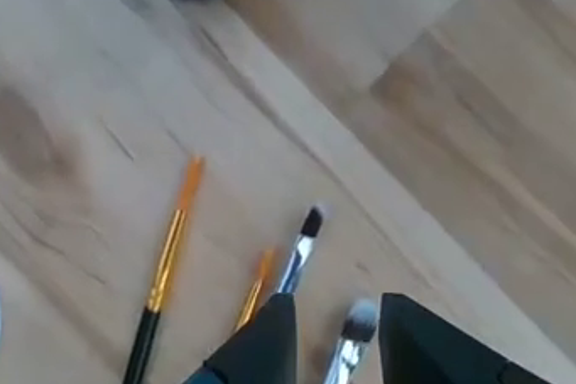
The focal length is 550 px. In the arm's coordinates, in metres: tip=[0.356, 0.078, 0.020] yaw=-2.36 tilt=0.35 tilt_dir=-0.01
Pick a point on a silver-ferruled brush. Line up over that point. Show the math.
Silver-ferruled brush: at (331, 379)
Going straight down, the gripper lands at: (365, 277)
Offset right in the picture ≈ -0.008 m
Offset up in the picture ≈ -0.027 m
Picture right, in the arm's axes = (cos(yaw), sin(yaw)) = (cos(-2.36), sin(-2.36)) = (-0.710, -0.704)
Picture up, in the arm's axes = (-sin(yaw), cos(yaw)) = (0.704, -0.710)
Move = offset right × picture right + offset up × picture up = -0.008 × (-0.710, -0.704) + (-0.027) × (0.704, -0.710) = (-0.013, 0.025) m
New position = tip + move = (0.356, 0.078) + (-0.013, 0.025) = (0.343, 0.103) m
Distance to move = √((-0.013)² + 0.025²) = 0.028 m
Lined up before moving (within 0.02 m)? 0.028 ≥ 0.02, so no
